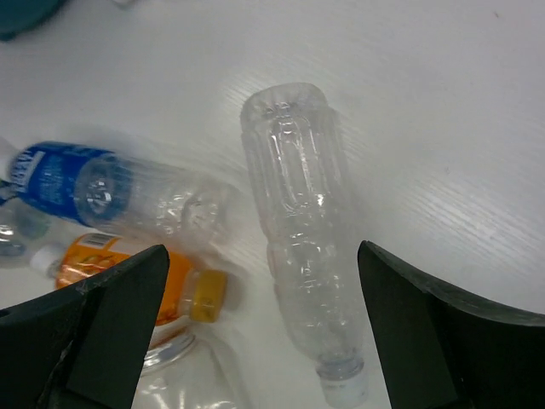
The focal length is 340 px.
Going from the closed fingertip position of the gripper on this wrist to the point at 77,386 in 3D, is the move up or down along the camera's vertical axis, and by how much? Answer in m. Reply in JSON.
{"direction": "down", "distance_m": 0.025}

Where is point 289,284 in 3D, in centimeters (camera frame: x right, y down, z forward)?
(1.2, 6.0, 26.4)

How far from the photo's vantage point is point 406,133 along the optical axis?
239mm

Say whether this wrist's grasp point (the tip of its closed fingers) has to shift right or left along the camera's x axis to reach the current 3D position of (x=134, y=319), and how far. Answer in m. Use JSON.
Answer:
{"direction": "left", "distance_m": 0.042}

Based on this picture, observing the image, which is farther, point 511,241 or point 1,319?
point 511,241

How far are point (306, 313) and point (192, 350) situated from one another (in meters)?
0.09

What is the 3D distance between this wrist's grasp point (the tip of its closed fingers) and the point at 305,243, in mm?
115

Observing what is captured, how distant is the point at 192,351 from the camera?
253 mm

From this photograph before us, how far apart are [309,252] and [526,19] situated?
21.3 centimetres

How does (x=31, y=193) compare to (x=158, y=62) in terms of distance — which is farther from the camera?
(x=158, y=62)

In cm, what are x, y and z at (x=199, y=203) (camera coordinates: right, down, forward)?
(-6.0, -0.3, 27.1)

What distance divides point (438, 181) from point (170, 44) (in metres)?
0.24

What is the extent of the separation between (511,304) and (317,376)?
0.15 m

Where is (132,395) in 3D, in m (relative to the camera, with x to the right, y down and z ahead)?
(-0.048, 0.064, 0.113)

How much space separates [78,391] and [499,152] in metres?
0.26

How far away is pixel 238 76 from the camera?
0.27 m

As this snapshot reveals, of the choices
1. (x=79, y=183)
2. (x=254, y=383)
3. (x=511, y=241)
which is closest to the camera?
(x=511, y=241)

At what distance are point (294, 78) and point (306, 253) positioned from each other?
0.14m

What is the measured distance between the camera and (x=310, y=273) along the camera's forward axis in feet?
0.85

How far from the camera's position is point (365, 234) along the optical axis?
0.816 feet

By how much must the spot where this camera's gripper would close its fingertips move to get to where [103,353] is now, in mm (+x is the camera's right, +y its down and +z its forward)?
(-43, 22, -56)

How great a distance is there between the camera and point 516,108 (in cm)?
22.0

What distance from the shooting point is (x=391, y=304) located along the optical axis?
10.8 cm

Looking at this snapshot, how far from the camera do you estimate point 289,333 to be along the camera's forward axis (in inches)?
10.35

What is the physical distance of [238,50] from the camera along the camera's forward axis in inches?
10.72

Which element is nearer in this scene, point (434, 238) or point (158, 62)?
point (434, 238)

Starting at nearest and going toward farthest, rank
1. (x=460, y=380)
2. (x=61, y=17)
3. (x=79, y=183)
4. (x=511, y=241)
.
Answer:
(x=460, y=380) < (x=511, y=241) < (x=79, y=183) < (x=61, y=17)
